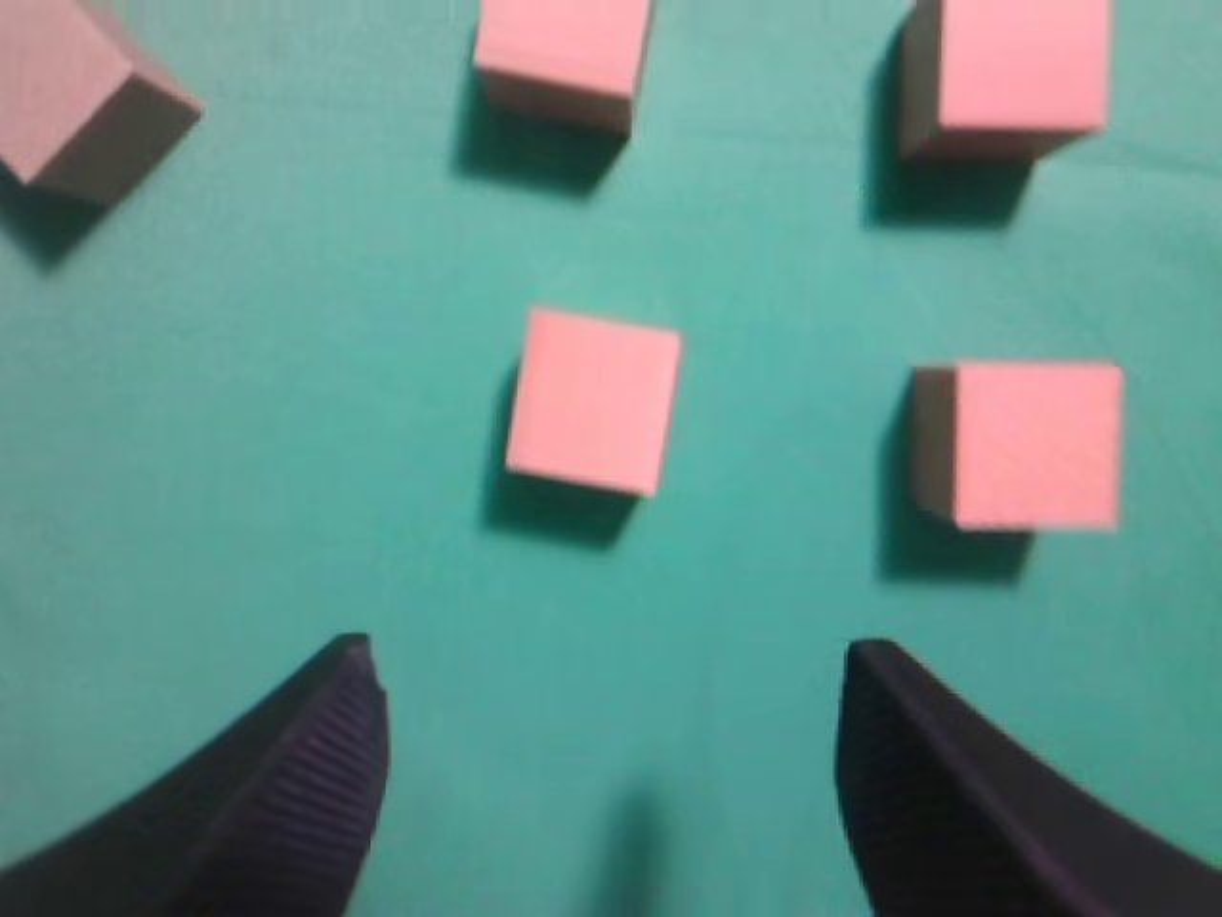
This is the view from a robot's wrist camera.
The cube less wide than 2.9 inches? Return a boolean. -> true
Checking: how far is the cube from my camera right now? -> 7.2 inches
